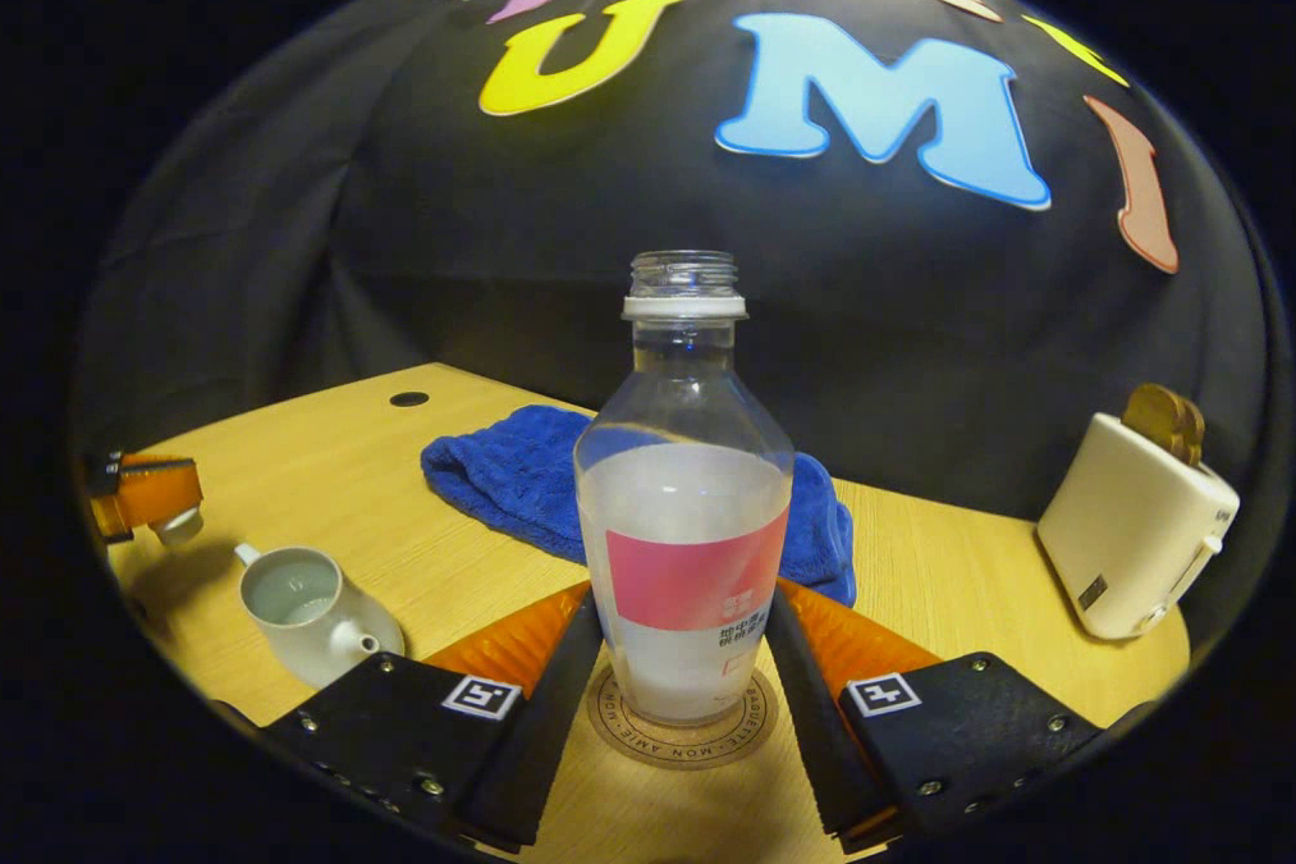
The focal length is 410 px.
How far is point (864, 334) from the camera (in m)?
0.389
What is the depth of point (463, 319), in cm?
59.4
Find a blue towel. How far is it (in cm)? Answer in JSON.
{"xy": [499, 469], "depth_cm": 31.3}
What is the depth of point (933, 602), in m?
0.237
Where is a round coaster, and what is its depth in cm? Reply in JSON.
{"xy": [737, 725], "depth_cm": 13.4}
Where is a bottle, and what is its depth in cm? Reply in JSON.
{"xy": [681, 449], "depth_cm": 9.1}
